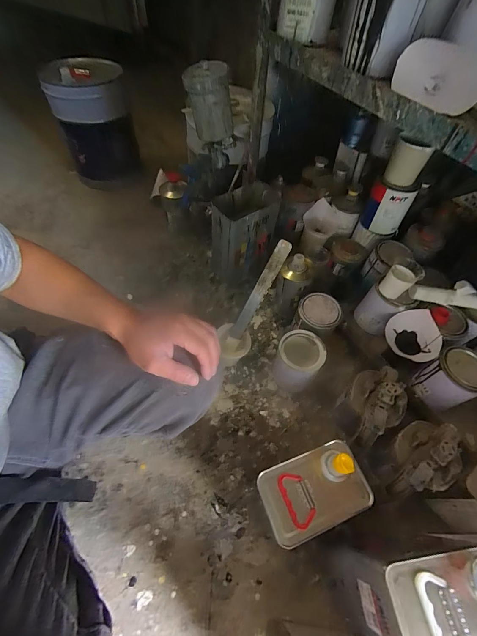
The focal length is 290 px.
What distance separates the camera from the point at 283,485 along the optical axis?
1.586 ft

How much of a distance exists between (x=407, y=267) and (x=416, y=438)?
36.4 centimetres

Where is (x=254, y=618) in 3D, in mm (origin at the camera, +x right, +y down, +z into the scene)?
(29, 529, 514)

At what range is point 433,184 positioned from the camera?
831 millimetres

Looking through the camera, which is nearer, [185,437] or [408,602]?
[408,602]

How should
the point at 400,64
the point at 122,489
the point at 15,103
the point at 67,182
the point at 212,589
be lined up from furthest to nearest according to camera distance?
1. the point at 15,103
2. the point at 67,182
3. the point at 122,489
4. the point at 212,589
5. the point at 400,64

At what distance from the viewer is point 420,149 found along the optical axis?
659 millimetres

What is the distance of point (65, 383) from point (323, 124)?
3.896 feet

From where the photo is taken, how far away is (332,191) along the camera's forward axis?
2.817ft

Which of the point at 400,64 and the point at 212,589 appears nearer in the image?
the point at 400,64

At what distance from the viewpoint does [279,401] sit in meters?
0.73

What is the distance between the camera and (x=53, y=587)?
28.9cm

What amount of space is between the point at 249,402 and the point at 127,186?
0.99 metres

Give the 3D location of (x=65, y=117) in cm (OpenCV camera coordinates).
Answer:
(-54.8, -63.5, 92.4)

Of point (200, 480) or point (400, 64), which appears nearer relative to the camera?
point (400, 64)

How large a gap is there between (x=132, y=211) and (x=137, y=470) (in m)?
0.87

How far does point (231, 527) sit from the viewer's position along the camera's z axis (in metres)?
0.58

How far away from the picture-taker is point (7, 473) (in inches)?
14.67

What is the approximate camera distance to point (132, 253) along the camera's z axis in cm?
94.7

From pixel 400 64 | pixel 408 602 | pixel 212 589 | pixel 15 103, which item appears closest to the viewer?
pixel 408 602

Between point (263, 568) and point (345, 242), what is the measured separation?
31.64 inches

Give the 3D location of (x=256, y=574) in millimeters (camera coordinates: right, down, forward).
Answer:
(34, 479, 544)

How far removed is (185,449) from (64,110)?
1.07 m
